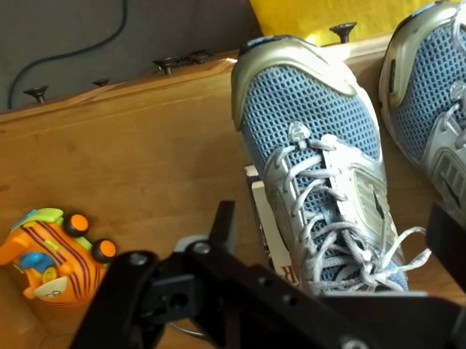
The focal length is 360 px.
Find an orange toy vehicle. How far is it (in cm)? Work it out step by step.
Pixel: (64, 257)
Endpoints: (26, 297), (85, 218)
Size in the image = √((85 − 26)² + (297 − 218)²) = 99 px
Actual size ≈ 10.4 cm
Distance = focal length × actual size / size in the image = 360 × 10.4 / 99 = 37.8 cm
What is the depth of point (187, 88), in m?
0.35
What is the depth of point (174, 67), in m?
0.48
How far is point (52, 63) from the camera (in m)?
1.10
